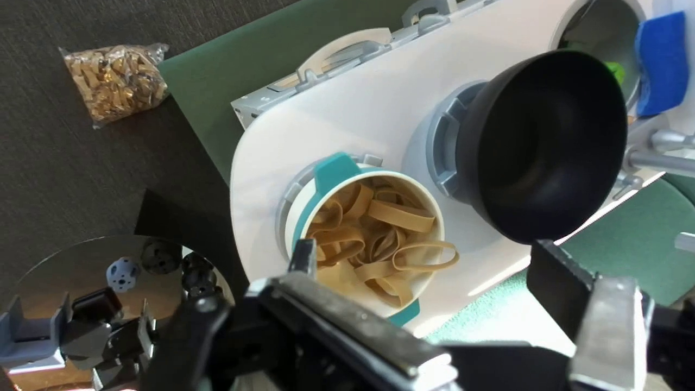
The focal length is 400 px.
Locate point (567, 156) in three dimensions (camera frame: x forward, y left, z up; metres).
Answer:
(0.394, -0.215, 0.041)

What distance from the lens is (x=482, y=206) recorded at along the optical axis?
329 millimetres

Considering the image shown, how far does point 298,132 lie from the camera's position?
0.348 m

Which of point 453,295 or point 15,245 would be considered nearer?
point 453,295

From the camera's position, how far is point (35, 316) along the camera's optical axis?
797mm

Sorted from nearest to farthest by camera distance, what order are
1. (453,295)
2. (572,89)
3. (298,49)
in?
(572,89), (453,295), (298,49)

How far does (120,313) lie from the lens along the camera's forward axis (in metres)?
0.817

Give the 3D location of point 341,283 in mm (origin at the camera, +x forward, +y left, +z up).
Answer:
(332, 6, -72)

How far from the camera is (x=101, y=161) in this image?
103.9cm

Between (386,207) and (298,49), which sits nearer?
(386,207)

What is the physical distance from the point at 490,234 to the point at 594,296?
1.166ft

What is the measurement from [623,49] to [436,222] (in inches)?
13.85

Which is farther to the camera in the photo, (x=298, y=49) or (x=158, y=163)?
(x=158, y=163)

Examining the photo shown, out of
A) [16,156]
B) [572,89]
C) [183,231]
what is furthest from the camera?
[183,231]

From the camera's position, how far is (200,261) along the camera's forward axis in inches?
33.12

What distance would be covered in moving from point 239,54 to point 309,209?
51.5cm

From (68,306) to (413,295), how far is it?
0.783 metres

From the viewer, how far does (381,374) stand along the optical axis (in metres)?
0.077

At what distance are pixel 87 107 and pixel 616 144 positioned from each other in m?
1.108

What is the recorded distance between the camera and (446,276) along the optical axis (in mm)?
453

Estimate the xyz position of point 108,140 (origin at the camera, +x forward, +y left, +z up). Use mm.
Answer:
(1030, 622, 149)

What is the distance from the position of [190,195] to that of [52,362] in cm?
51.0

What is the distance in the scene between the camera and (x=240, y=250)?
14.02 inches
